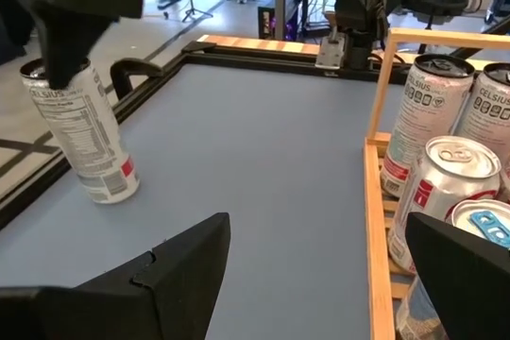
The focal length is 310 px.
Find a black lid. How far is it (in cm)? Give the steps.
Pixel: (441, 65)
Edge pixels: (415, 60), (475, 70)
Size in the image = √((475 − 415)² + (70 − 60)²) = 61 px
Actual size ≈ 5.7 cm
Depth = focal length × actual size / size in the image = 310 × 5.7 / 61 = 29.0 cm
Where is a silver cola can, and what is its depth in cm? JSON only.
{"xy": [453, 178], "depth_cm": 22.6}
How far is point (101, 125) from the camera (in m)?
0.30
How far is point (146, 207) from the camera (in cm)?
36.2
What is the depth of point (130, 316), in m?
0.05
